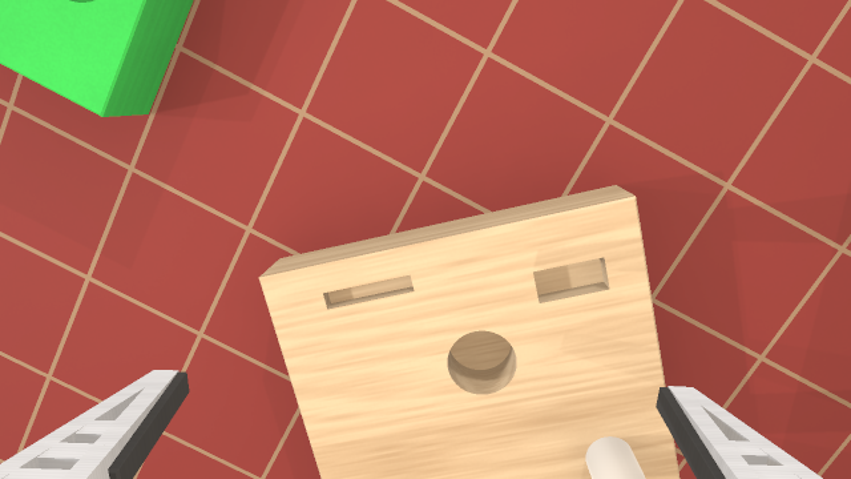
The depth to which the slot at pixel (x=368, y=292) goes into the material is 5 millimetres.
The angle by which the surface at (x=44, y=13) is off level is 0°.
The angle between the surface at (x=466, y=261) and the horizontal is 0°.
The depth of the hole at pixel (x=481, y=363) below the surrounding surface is 15 millimetres.
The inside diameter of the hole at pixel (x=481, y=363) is 19 millimetres.
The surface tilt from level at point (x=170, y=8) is 90°.
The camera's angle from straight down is 14°.
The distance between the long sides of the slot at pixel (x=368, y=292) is 5 millimetres.
